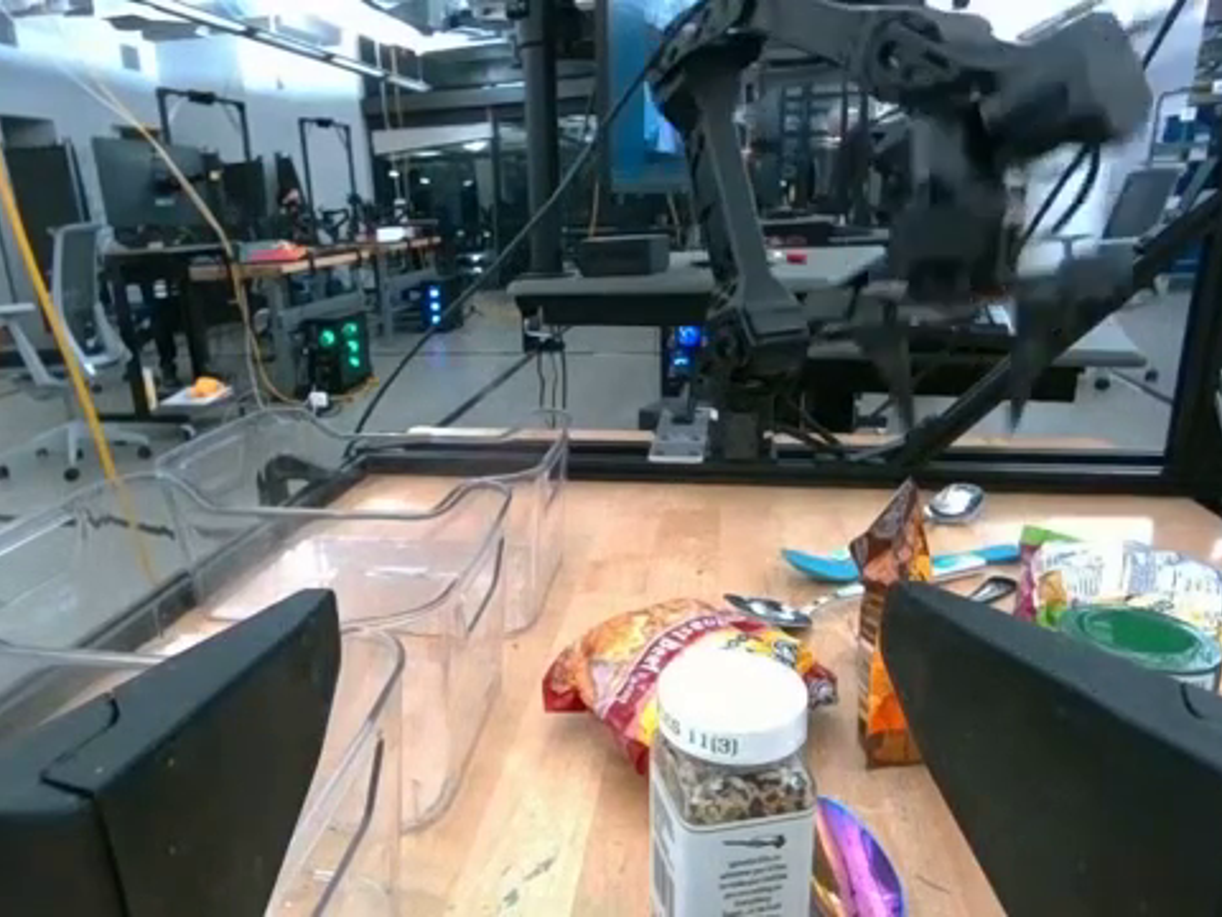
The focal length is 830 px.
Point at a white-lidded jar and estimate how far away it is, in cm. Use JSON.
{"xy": [734, 788], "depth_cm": 23.9}
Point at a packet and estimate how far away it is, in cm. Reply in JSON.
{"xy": [604, 671], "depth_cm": 40.7}
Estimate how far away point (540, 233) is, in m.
1.235
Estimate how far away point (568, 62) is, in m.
1.183
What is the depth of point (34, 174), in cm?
446.4
